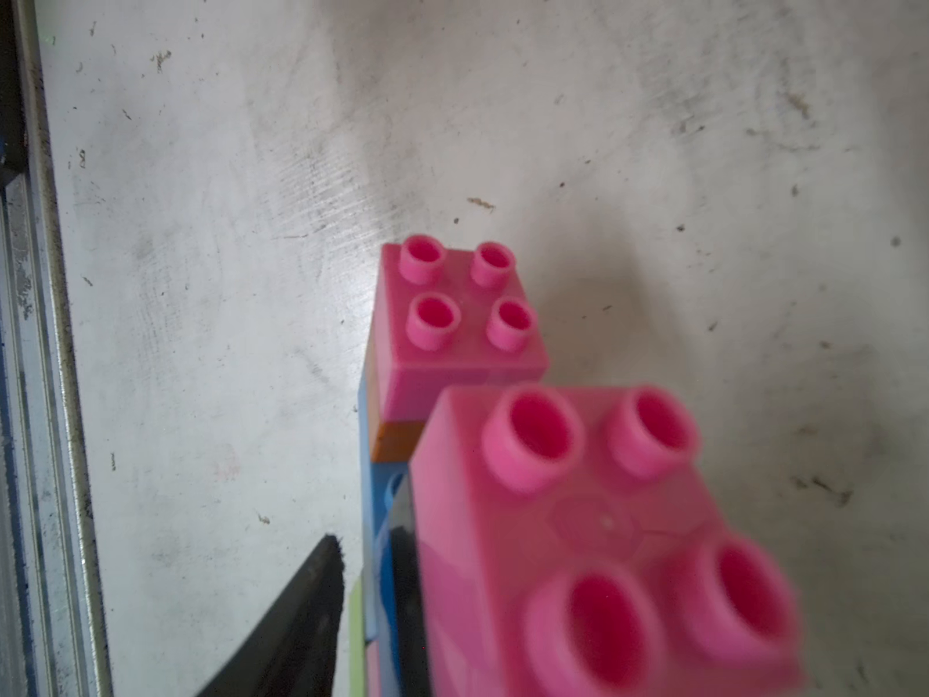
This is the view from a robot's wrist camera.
Please find the distance between the metal rail at pixel (50, 362) and the gripper's fingertips.
It's 26.2 cm.

Tell me which way, left or right, the TCP should go for the blurred pink brick at pixel (580, 543).
Right.

in the cam frame, jaws up or down toward the blurred pink brick at pixel (580, 543)
Up, as the camera sees it.

